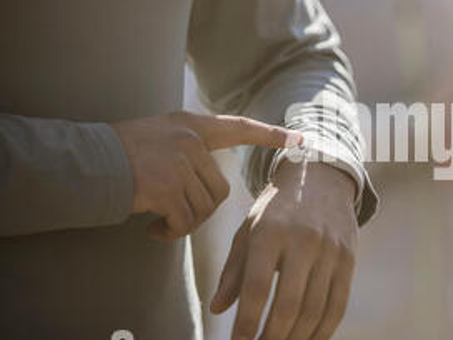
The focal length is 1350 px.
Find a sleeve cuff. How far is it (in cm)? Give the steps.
Position in the image: (325, 157)
Edges: (252, 154), (373, 187)
Apparent size = sqrt((373 - 252)**2 + (187 - 154)**2) = 125 px
Actual size ~ 10.5 cm
Distance = focal length * actual size / apparent size = 1350 * 10.5 / 125 = 113.4 cm
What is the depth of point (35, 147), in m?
1.019
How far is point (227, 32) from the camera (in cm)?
126.5
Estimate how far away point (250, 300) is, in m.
1.024
